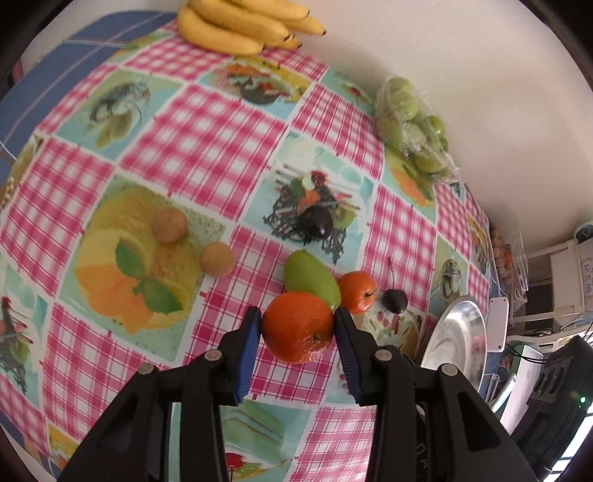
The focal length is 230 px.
What is the depth value of the spot at pixel (338, 431)? Reply in plain English.
The spot at pixel (338, 431) is at a depth of 17.4 centimeters.
When you look at this picture and think about how far things are from the camera, which would you say is nearer, the spot at pixel (409, 92) or the spot at pixel (220, 293)? Reply in plain English.
Of the spot at pixel (409, 92) and the spot at pixel (220, 293), nearest the camera position is the spot at pixel (220, 293).
In this picture, how far from the camera is the spot at pixel (199, 190)? Reply in plain English.
From the lens, the spot at pixel (199, 190) is about 16.9 centimeters away.
What's the camera's distance to the spot at pixel (208, 265)? Reply in plain English.
The spot at pixel (208, 265) sits 14.8 centimeters from the camera.
Nearer to camera: the spot at pixel (290, 212), or the spot at pixel (294, 311)? Reply in plain English.
In this photo, of the spot at pixel (290, 212) and the spot at pixel (294, 311), the one closer to the camera is the spot at pixel (294, 311).
